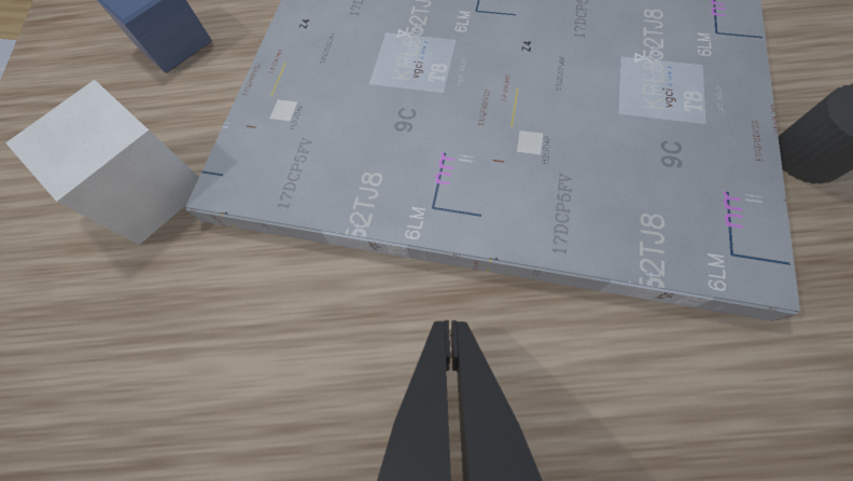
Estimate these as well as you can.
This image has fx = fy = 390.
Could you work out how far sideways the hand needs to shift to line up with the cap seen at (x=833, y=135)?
15.1 cm to the right.
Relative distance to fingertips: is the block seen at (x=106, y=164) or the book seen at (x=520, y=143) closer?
The book.
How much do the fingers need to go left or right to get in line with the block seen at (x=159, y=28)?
14.9 cm to the left.
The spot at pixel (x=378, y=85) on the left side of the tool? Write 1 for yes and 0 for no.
1
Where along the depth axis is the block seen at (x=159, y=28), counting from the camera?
20.3 cm.
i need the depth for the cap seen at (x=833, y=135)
15.4 cm.
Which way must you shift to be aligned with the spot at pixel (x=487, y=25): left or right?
Right.
